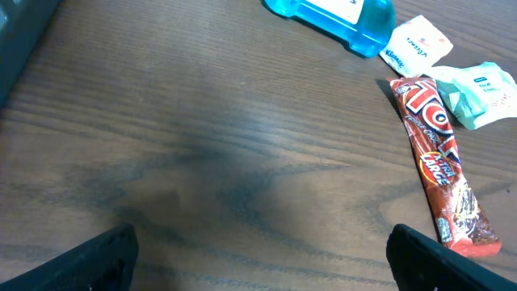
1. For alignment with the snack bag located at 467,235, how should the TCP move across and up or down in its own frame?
right by 17.2 centimeters, down by 8.9 centimeters
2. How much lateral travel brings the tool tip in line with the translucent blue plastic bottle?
right by 9.6 centimeters
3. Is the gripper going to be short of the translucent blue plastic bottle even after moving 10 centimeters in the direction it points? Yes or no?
yes
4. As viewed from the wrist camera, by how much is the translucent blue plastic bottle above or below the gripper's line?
up by 7.0 centimeters
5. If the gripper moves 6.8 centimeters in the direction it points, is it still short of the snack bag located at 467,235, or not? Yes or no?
yes
